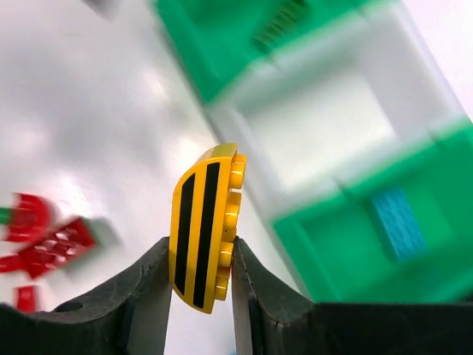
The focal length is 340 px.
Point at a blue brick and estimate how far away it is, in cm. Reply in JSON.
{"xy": [392, 205], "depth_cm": 32.7}
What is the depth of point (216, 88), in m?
0.306
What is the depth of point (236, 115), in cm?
30.3
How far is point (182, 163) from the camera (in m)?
0.344
